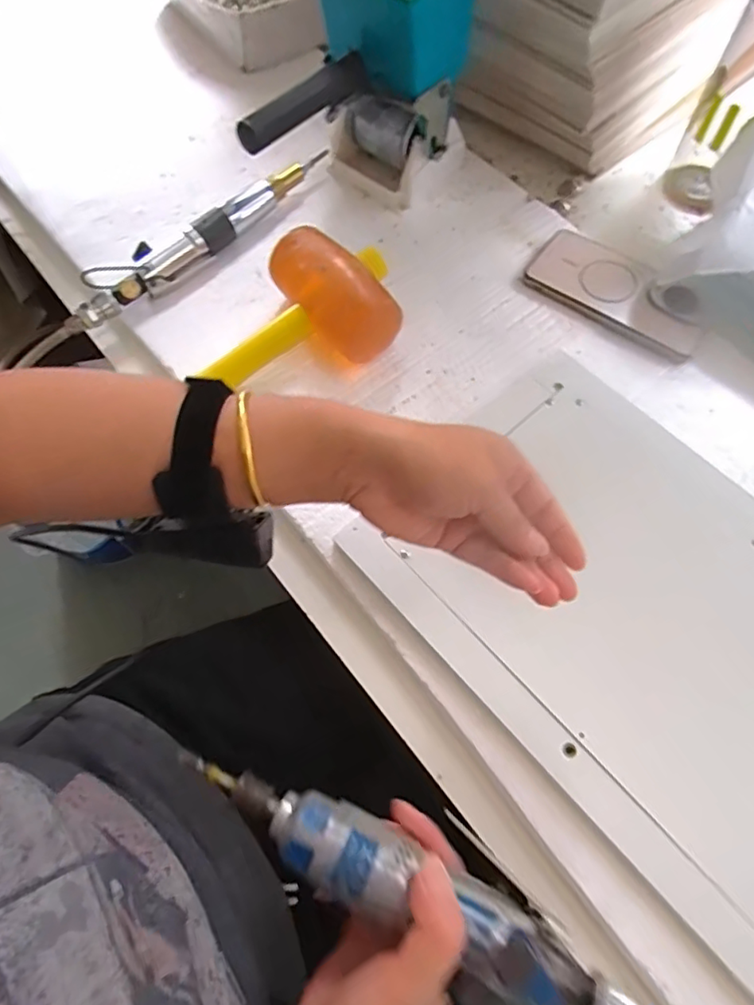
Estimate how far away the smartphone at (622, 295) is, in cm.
52.5
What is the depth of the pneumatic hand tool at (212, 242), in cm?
55.1
